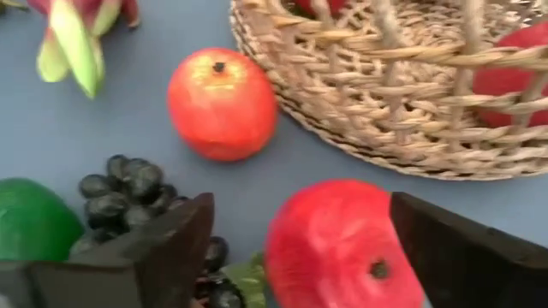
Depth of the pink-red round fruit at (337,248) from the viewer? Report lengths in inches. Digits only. 4.7
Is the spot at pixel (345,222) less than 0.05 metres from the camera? nope
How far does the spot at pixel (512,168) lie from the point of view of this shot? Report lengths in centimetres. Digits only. 18.6
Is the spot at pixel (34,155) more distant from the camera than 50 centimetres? nope
